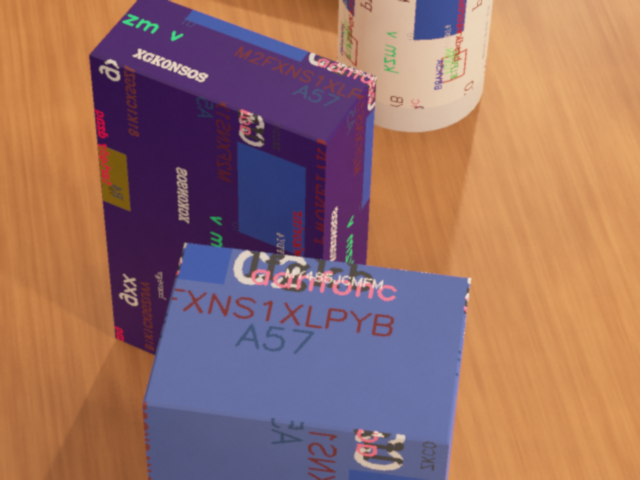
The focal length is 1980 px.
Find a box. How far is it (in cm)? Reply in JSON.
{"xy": [221, 152], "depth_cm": 69.8}
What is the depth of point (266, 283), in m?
0.610
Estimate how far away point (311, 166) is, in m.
0.680
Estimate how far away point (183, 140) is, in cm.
70.4
